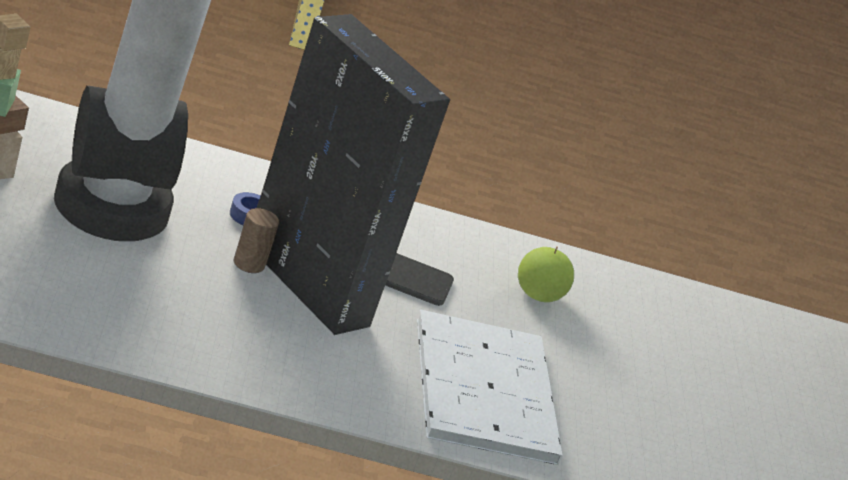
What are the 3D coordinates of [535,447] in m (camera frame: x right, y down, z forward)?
(0.123, 0.228, 2.089)

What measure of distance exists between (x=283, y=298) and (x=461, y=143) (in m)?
2.10

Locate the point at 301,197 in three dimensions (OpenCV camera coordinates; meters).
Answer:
(-0.141, -0.049, 2.186)

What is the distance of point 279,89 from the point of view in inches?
166.47

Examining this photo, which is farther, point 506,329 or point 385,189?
point 506,329

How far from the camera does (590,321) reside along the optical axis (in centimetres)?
237.0

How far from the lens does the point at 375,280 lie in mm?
2165

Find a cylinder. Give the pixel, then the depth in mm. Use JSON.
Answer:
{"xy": [256, 240], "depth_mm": 2208}

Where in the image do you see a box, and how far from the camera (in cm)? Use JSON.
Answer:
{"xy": [348, 170], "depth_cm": 211.5}

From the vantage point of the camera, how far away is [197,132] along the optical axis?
396.5 centimetres

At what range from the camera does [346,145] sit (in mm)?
2112

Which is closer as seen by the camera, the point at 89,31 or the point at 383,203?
the point at 383,203

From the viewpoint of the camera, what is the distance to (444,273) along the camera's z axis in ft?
7.69

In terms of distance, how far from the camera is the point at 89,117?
7.019 ft

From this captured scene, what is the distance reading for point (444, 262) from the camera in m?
2.38

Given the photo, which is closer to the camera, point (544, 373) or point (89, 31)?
point (544, 373)

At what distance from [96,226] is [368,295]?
0.32 metres

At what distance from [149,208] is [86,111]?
13.8 centimetres

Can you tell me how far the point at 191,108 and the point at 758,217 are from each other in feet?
4.41
